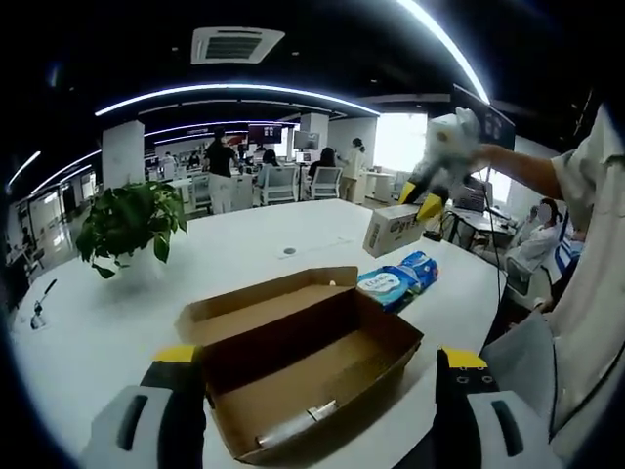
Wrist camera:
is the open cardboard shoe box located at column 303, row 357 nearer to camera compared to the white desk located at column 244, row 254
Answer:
yes
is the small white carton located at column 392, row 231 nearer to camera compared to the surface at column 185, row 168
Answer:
yes
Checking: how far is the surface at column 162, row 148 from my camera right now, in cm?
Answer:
421.3 centimetres
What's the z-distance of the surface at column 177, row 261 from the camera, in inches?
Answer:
22.0 inches
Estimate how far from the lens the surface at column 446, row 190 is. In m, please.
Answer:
0.250 metres
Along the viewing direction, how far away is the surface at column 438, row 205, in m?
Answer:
0.252 metres
